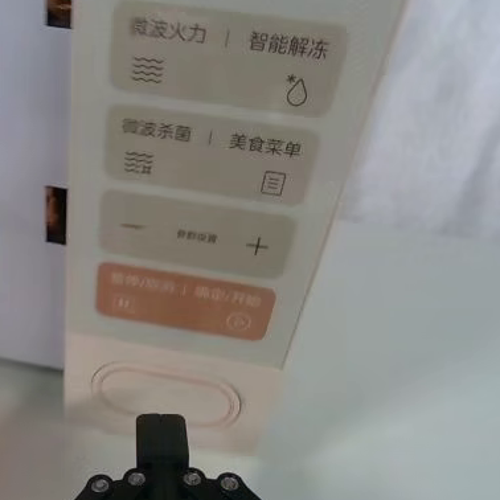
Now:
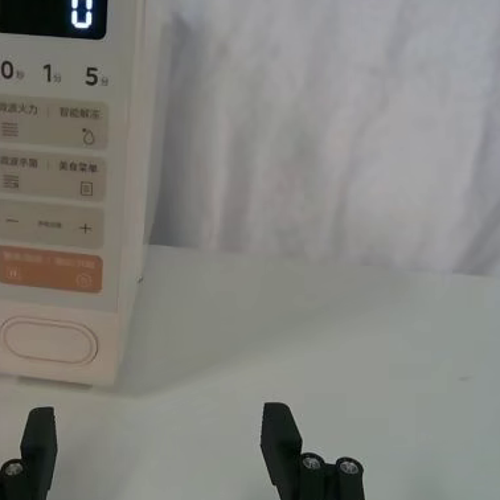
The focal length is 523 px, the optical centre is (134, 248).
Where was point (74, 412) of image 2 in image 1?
hidden
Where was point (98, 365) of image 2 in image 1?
[235, 430]
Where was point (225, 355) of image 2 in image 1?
[380, 389]
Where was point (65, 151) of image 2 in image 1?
[247, 116]
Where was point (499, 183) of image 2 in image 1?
out of view
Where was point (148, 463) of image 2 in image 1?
out of view
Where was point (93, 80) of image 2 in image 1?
out of view
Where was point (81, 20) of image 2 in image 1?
out of view
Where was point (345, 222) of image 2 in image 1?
[486, 186]
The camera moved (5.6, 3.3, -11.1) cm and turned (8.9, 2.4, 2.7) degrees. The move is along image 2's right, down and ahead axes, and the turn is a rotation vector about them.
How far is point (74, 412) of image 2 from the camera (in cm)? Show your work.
Same point in image 1: hidden, so can't triangulate
Estimated depth: about 30.8 cm
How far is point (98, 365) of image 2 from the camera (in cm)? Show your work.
Same point in image 1: (235, 430)
Lens distortion: small
Without the rotation = (235, 430) rotated by (-8.9, -2.4, -2.7) degrees = (230, 520)
Shift in y = 520 - 365 = 155 px
Pixels from centre = 520 - 248 = 272 px
Depth = (focal length * move down - pixels from centre * move ahead) / shift = (523 * 3.3 - 272 * (-11.1)) / 155 = (1725.9 - (-3019.2)) / 155 = 4745.1 / 155 = 30.6 cm
